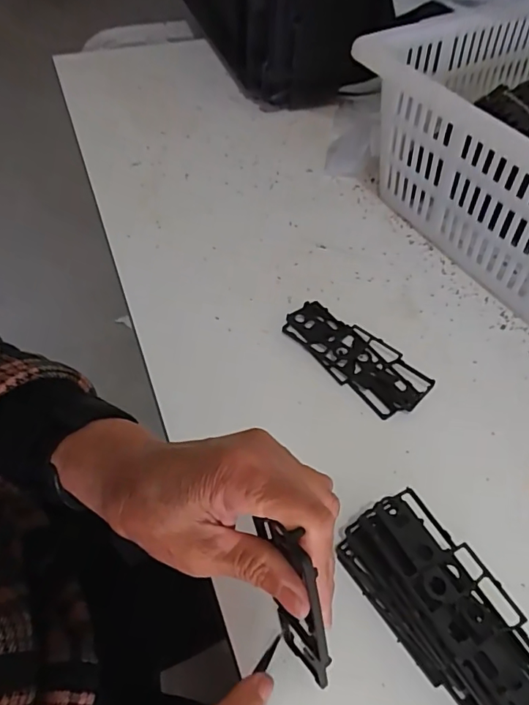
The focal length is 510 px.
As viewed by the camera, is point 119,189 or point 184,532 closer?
point 184,532

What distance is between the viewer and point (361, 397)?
15.21 inches

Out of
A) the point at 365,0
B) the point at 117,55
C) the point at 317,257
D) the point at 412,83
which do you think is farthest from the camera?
the point at 117,55

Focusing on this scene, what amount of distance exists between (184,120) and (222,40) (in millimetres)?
198

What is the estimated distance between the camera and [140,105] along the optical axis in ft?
2.168

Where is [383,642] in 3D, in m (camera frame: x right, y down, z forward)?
(0.068, 0.166, 0.281)

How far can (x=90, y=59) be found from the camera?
73.0 cm

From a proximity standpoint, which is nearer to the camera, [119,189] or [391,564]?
[391,564]

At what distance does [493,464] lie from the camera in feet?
1.168

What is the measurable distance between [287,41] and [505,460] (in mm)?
525

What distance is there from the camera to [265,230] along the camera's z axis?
1.674 ft

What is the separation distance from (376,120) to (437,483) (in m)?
0.400

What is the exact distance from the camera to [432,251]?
500 millimetres

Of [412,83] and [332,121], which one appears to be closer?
[412,83]

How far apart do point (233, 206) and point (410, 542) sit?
0.385m

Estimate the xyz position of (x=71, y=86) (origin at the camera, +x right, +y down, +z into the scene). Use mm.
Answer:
(-246, -337, 667)

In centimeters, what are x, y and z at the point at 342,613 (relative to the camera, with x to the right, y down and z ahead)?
(4.6, 15.6, 29.4)

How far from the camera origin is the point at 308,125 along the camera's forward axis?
25.32 inches

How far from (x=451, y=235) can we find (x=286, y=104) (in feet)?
0.980

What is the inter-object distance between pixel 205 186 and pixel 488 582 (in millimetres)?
454

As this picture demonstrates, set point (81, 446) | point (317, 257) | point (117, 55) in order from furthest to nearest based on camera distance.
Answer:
point (117, 55) → point (317, 257) → point (81, 446)

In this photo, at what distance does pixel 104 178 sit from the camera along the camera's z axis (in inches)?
21.51

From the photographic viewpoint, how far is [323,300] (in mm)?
446
